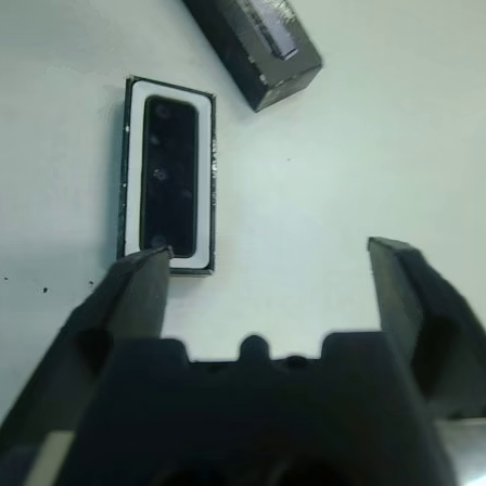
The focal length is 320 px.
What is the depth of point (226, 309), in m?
0.208
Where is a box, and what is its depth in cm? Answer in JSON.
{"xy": [248, 22], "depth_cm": 21.3}
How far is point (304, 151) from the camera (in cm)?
25.0
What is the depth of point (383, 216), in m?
0.274
